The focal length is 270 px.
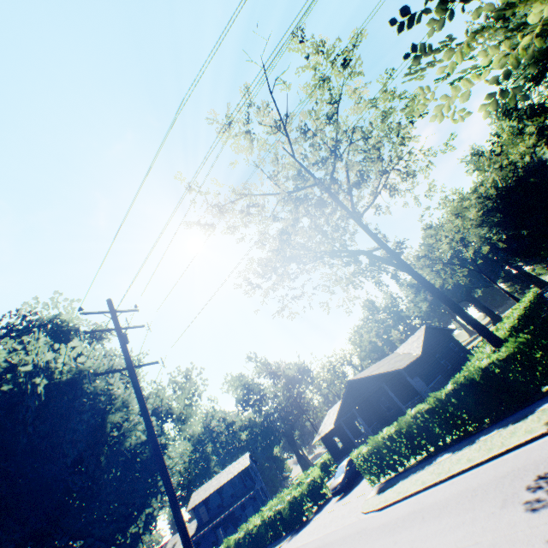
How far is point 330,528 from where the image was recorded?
16.6 meters

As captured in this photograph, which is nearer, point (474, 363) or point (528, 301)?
point (474, 363)

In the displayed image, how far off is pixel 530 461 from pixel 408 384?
898 inches

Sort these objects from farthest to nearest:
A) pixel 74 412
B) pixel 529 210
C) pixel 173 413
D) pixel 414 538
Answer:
pixel 529 210
pixel 173 413
pixel 74 412
pixel 414 538

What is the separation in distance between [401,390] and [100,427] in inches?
1102

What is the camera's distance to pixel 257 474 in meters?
50.8

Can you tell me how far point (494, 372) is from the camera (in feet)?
42.6

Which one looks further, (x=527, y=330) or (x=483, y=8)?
(x=527, y=330)

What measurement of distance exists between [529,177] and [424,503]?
1942 inches

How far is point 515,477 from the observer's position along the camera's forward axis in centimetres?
816

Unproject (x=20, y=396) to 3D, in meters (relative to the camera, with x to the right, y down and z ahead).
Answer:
(-13.59, 6.58, 14.66)

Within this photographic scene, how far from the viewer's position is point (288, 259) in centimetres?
2027

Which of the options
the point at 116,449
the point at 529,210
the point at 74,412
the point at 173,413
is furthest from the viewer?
the point at 529,210

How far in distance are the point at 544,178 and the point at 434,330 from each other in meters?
28.2

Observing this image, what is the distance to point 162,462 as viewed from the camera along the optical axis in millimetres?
7512

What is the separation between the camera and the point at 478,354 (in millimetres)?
17953

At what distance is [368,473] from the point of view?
17.5 m

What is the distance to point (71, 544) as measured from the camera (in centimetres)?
2112

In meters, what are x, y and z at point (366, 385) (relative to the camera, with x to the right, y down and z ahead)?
(9.20, 11.17, 27.39)

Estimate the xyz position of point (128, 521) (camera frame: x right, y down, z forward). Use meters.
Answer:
(-10.79, 18.43, 20.38)

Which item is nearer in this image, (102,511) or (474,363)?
(474,363)

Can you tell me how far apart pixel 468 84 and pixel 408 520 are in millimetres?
14434

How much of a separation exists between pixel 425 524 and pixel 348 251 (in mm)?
16542
